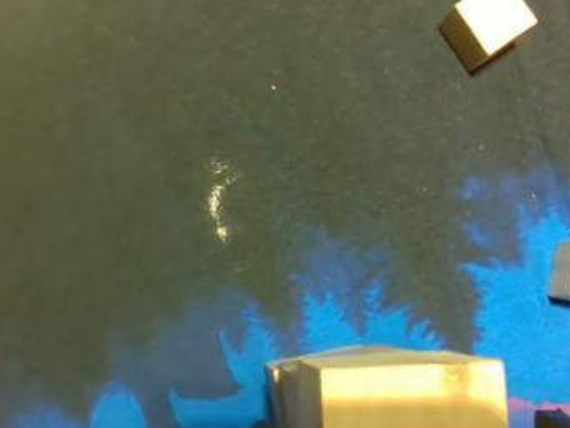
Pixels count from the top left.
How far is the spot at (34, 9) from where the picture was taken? 15.4 inches
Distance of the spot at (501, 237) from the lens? 15.8 inches
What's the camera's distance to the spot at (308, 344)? 15.1 inches
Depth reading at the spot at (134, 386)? 14.7 inches
